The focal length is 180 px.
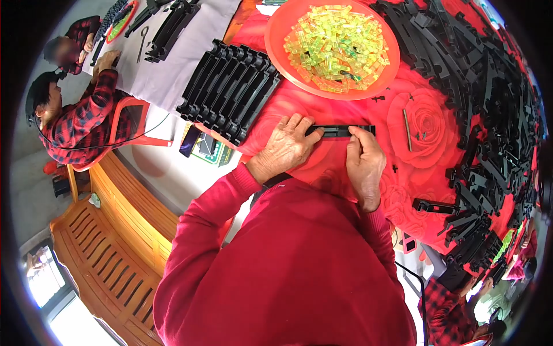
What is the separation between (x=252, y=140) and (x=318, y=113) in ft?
0.486

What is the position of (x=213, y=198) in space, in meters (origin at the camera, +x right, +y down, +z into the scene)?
(-0.125, 0.034, 0.300)

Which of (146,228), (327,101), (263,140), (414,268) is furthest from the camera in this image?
(414,268)

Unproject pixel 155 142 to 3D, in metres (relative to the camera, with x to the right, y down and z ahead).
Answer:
(-0.922, -0.269, 1.021)

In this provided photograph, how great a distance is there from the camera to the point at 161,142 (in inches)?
39.85

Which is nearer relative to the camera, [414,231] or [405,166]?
[405,166]

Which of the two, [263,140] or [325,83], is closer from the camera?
[325,83]

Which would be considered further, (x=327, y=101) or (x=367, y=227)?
(x=327, y=101)

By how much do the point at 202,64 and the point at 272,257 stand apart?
408 millimetres

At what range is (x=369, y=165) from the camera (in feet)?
0.839

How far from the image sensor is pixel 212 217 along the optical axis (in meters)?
0.297

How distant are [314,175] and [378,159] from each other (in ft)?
0.495

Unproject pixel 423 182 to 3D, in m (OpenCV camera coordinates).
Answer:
(0.360, 0.007, 0.351)

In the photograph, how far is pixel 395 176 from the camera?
353 mm

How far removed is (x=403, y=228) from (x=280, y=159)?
1.255ft

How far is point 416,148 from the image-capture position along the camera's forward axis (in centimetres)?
33.0

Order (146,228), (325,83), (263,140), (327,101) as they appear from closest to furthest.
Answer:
(325,83)
(327,101)
(263,140)
(146,228)

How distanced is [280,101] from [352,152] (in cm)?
17.9

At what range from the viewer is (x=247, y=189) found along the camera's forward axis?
313 millimetres

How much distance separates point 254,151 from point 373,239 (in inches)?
11.89

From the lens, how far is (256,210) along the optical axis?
0.400 meters

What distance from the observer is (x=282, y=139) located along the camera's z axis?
0.986ft

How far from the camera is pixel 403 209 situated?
378mm
